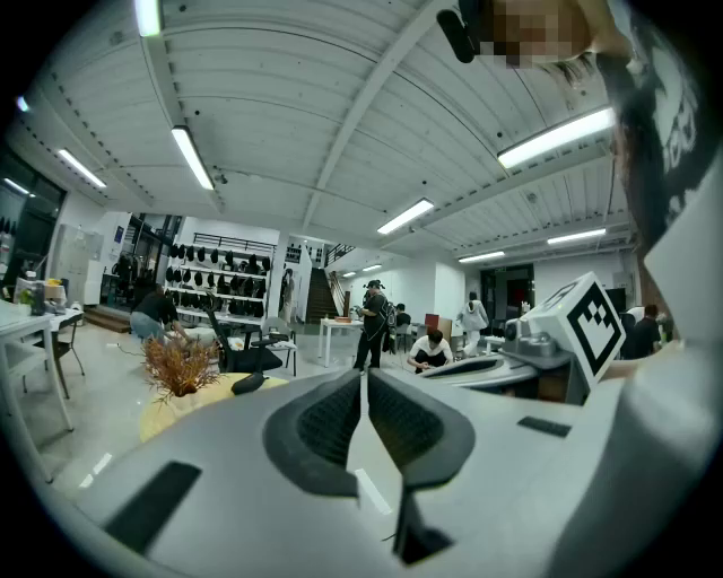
Q1. what depth is the case at column 251, row 383 at
A: 2.5 feet
B: 1.2 feet
C: 3.7 feet
D: 1.7 feet
A1. D: 1.7 feet

Q2. how much farther is the point at column 281, row 187 compared to the point at column 286, row 149
A: 4.5 feet
B: 2.6 feet
A2. B: 2.6 feet

Q3. Please give distance of the case at column 251, row 383 from the point at column 281, row 187.
A: 6.7 feet
B: 9.5 feet
A3. B: 9.5 feet

Q4. i need the depth for the point at column 272, row 139
A: 1.3 feet
B: 4.8 feet
C: 2.5 feet
A4. B: 4.8 feet

